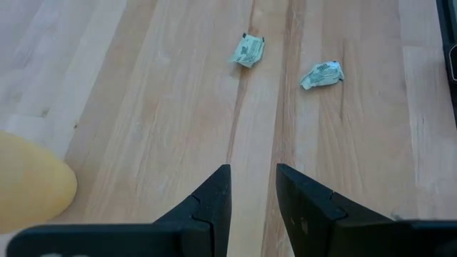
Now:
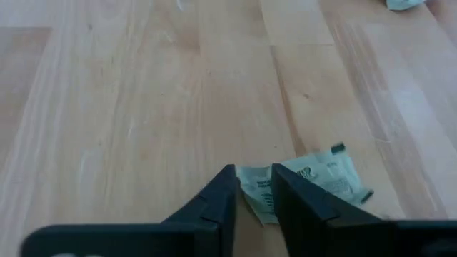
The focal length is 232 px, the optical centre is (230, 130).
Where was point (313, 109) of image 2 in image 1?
[263, 17]
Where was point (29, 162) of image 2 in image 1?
[157, 23]
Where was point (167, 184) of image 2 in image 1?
[199, 34]
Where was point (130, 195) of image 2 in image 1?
[186, 36]
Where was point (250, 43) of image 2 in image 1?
out of view
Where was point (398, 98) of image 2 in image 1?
[307, 17]
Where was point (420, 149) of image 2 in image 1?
[304, 37]
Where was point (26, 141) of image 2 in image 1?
[156, 16]
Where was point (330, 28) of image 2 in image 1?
out of view
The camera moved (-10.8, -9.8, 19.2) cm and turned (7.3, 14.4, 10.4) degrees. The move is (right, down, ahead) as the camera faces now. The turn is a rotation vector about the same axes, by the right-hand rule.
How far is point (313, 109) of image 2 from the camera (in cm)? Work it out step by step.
Match in image 1: (263, 17)
Lens distortion: small
Corrected for the turn = (263, 17) rotated by (-7.3, -14.4, -10.4) degrees = (187, 52)
Shift in x = 187 - 313 = -126 px
Pixels from centre = 187 - 230 = -43 px
Depth = (focal length * move right - pixels from centre * move ahead) / shift = (232 * (-10.8) - (-43) * 19.2) / (-126) = (-2505.6 - (-825.6)) / (-126) = -1680 / (-126) = 13.3 cm
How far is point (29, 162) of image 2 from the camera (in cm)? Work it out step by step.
Match in image 1: (157, 23)
Lens distortion: small
Corrected for the turn = (157, 23) rotated by (-7.3, -14.4, -10.4) degrees = (74, 67)
Shift in y = 67 - 162 = -95 px
Pixels from centre = 67 - 130 = -63 px
Depth = (focal length * move down - pixels from centre * move ahead) / shift = (232 * (-9.8) - (-63) * 19.2) / (-95) = (-2273.6 - (-1209.6)) / (-95) = -1064 / (-95) = 11.2 cm
